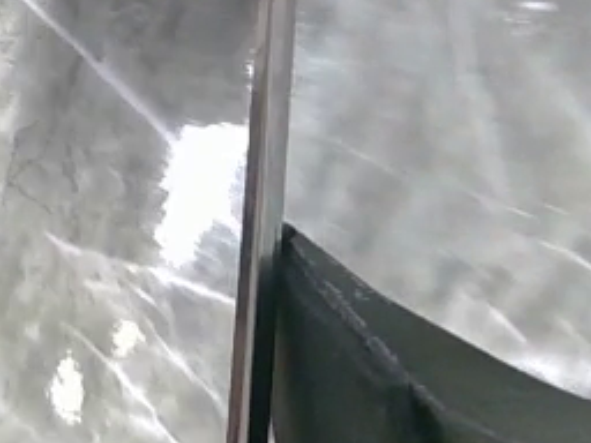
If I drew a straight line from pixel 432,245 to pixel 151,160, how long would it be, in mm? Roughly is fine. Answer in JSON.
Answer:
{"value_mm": 73}
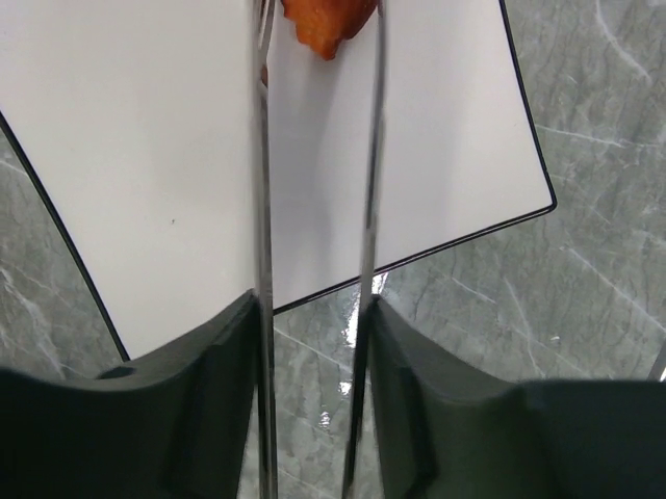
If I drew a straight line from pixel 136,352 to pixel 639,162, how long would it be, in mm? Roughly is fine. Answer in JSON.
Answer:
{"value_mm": 275}
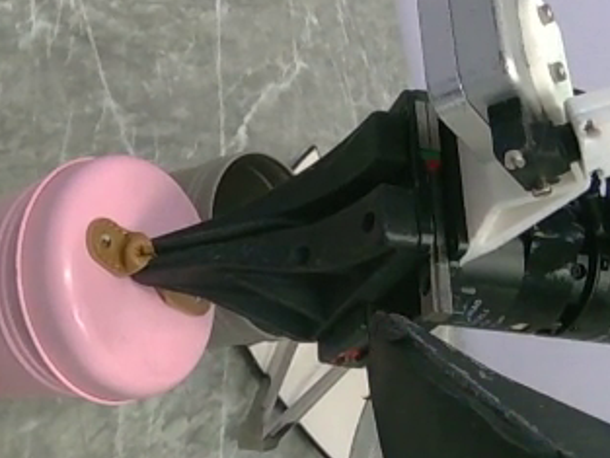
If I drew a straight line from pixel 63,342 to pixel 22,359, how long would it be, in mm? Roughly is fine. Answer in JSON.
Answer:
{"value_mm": 29}
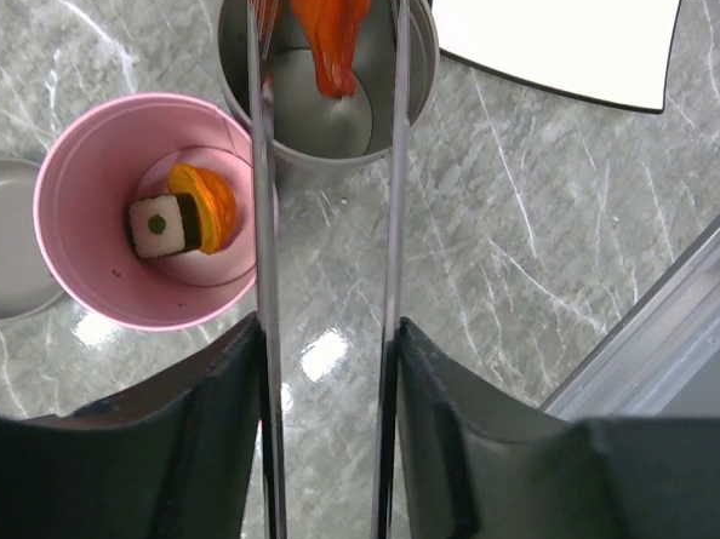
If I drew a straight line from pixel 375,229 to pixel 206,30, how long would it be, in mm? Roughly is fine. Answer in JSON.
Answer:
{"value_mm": 196}
